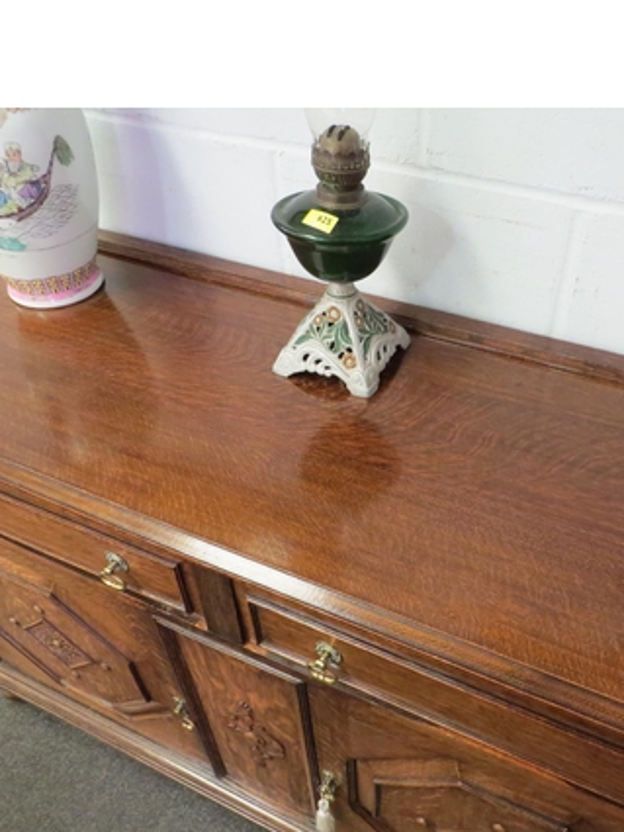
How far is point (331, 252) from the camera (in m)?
0.680
